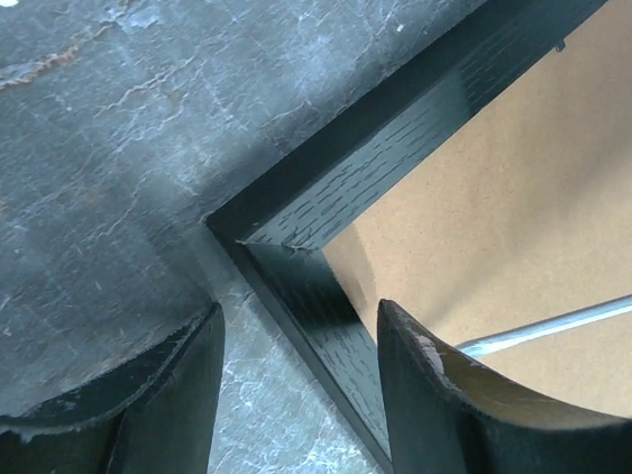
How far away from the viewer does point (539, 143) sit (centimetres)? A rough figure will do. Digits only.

19

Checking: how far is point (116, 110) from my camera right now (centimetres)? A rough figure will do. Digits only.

12

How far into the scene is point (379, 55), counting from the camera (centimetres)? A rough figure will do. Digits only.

16

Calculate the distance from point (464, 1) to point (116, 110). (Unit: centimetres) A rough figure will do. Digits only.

12

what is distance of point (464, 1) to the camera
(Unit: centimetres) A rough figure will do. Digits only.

17

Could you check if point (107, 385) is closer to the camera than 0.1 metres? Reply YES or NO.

YES

